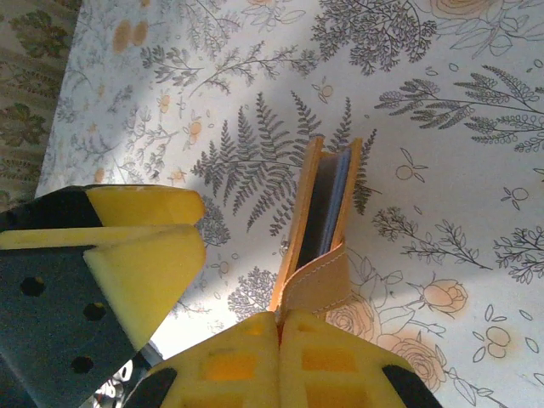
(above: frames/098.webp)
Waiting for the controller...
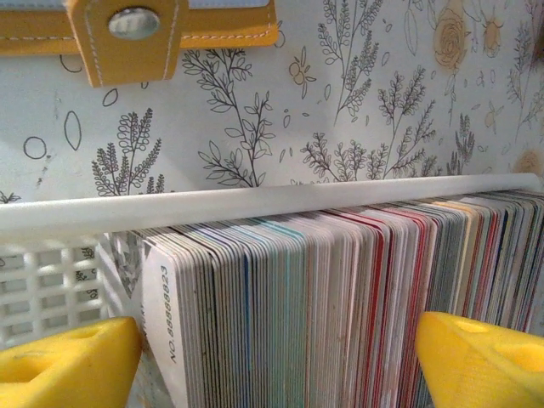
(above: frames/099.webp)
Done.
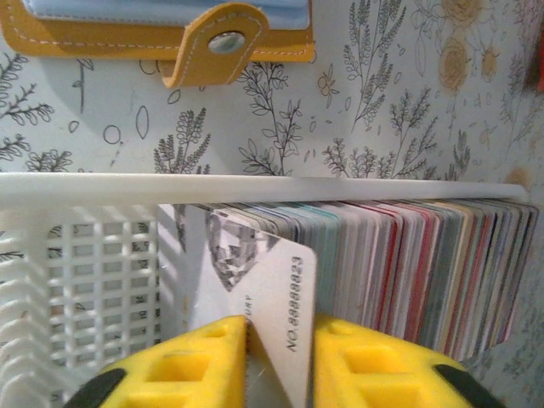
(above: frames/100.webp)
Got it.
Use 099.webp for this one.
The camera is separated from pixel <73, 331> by 8.0 centimeters.
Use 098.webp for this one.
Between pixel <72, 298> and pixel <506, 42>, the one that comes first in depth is pixel <72, 298>.
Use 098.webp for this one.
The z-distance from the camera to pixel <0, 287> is 8.8 centimeters.
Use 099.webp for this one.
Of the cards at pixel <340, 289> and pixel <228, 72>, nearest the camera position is the cards at pixel <340, 289>.
